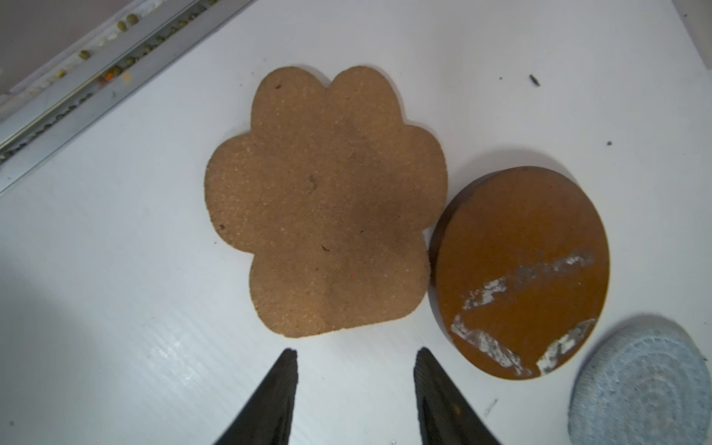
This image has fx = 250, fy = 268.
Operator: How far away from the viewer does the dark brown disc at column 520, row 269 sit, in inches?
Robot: Approx. 5.4 in
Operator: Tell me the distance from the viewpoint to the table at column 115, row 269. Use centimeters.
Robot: Approx. 11.2 cm
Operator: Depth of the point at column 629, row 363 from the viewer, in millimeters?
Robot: Approx. 159 mm
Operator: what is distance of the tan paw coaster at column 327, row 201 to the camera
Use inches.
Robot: Approx. 4.9 in
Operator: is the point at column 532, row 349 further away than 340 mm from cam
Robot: No
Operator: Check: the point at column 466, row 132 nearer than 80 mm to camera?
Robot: No
